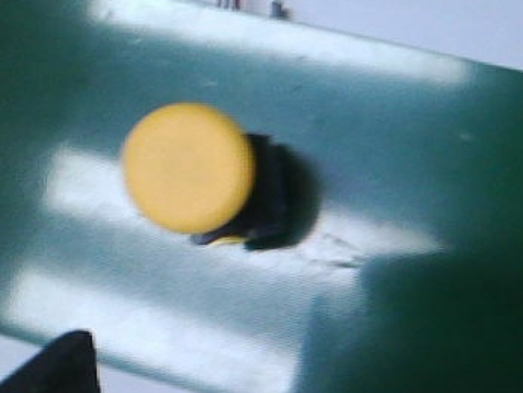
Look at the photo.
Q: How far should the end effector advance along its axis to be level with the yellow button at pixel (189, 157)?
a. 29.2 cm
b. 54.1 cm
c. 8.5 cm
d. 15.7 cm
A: c
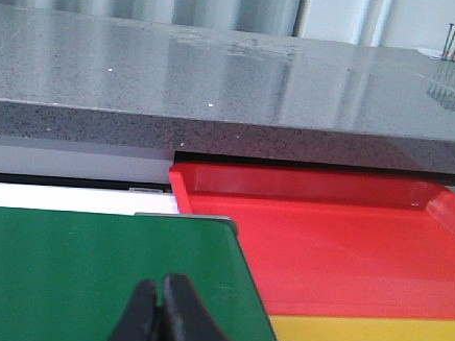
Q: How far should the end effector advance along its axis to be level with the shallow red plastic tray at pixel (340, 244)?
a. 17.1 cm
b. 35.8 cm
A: b
